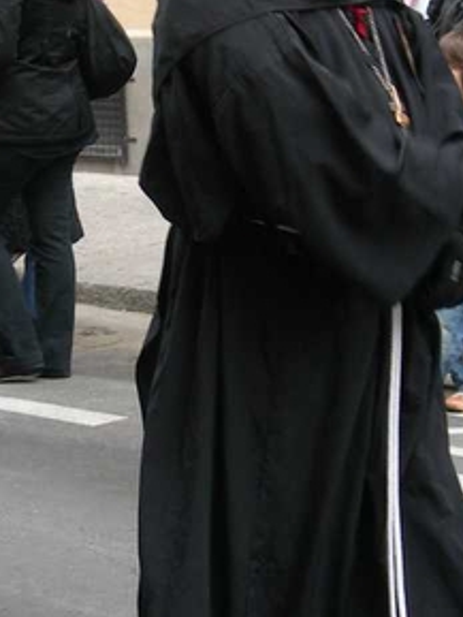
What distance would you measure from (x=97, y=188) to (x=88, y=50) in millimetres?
5225

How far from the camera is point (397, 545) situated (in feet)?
12.5

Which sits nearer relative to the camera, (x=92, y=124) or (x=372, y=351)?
(x=372, y=351)

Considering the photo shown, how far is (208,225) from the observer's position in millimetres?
3693

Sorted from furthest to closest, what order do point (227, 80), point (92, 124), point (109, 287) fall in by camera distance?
point (109, 287), point (92, 124), point (227, 80)

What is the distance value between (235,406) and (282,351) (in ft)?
0.44

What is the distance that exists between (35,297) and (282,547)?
15.0ft

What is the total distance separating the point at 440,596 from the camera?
384cm

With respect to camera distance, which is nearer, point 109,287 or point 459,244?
point 459,244

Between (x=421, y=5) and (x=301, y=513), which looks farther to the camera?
(x=421, y=5)

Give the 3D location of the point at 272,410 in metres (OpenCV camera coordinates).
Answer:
(0.07, 0.19, 3.82)

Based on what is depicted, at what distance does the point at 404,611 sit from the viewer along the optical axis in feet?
12.5

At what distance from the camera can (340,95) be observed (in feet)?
11.8

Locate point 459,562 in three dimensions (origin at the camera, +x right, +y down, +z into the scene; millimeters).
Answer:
(416, 463, 3854)

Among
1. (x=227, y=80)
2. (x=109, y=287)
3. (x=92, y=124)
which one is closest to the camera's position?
(x=227, y=80)

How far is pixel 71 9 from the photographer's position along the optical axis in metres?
7.76

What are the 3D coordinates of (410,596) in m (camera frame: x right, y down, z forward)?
(0.32, 0.52, 3.82)

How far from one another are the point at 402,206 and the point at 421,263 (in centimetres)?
12

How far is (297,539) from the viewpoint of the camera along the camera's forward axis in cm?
382

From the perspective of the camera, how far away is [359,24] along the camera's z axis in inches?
149

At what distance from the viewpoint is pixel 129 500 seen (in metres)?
6.20

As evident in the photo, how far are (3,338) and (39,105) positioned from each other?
0.93 m

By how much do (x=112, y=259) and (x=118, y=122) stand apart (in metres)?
3.05
